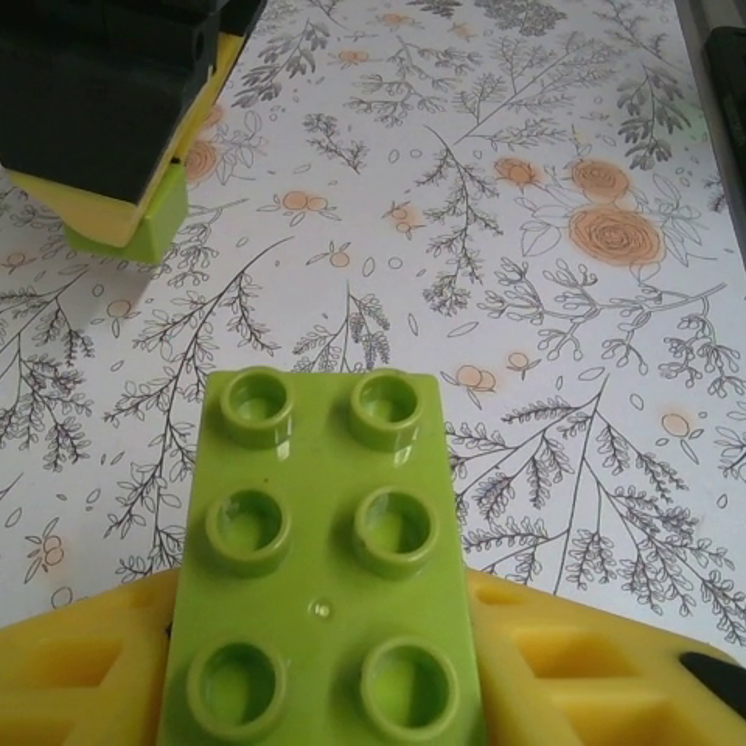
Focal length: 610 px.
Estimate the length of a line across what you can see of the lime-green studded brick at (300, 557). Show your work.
Physical span ≈ 3.1 cm
Opposite edges: (184, 557), (460, 557)
Apparent span = 460 − 184 = 276 px
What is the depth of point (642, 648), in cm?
6.4
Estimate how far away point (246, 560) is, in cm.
6.3
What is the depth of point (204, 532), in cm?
6.9
